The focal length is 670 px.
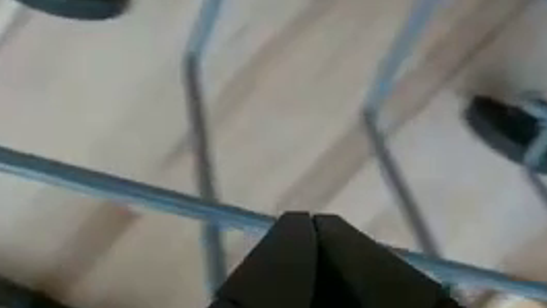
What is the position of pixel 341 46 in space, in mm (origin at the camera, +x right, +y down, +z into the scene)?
(26, -41, 254)

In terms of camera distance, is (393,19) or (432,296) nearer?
(432,296)

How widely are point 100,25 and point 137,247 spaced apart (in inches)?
4.13

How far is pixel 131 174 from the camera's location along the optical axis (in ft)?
0.89

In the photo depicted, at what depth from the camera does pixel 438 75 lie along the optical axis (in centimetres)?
26.9

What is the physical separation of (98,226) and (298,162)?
0.09 meters

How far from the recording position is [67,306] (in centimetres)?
30.5

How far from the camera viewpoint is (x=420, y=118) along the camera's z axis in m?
0.28

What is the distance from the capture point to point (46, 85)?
243mm

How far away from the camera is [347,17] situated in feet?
0.81

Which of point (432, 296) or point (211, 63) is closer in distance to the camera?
point (432, 296)

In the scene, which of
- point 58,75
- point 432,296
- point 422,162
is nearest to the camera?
point 432,296

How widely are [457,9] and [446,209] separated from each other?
0.10 metres

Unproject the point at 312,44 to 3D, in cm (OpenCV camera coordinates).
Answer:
(1.5, -4.1, 25.1)

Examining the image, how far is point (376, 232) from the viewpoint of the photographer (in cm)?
31.2

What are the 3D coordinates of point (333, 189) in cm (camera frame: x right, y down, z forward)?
(2.6, 1.5, 29.3)

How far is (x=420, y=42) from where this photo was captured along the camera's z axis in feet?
0.85

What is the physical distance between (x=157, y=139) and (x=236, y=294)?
19.4 centimetres

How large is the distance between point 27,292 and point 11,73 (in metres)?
0.11

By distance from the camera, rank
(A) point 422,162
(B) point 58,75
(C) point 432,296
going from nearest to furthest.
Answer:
1. (C) point 432,296
2. (B) point 58,75
3. (A) point 422,162

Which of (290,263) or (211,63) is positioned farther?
(211,63)

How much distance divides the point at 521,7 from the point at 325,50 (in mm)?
77

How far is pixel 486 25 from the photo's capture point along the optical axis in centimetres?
25.9
